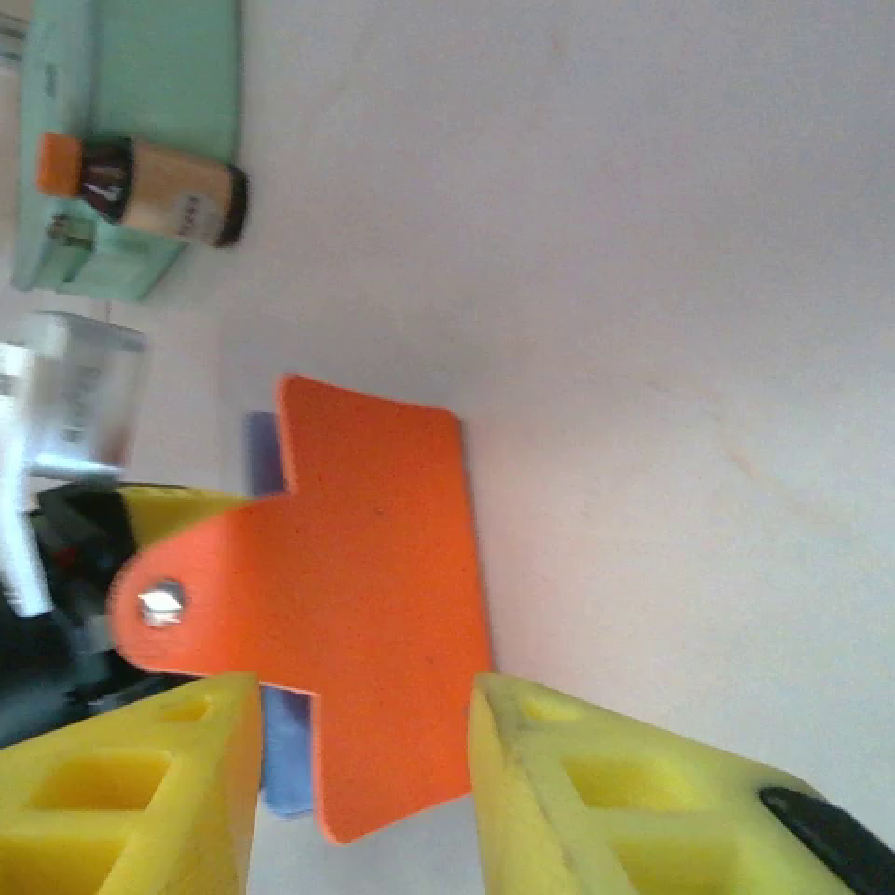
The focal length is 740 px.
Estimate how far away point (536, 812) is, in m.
0.062
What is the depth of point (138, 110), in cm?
37.3
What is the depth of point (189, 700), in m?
0.083
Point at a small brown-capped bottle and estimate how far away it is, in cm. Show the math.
Pixel: (148, 187)
Endpoints: (40, 157), (244, 215)
Apparent span = √((244 - 40)² + (215 - 157)²) = 212 px
Actual span ≈ 10.0 cm
Distance = focal length · actual span / apparent span = 740 · 10.0 / 212 = 34.9 cm
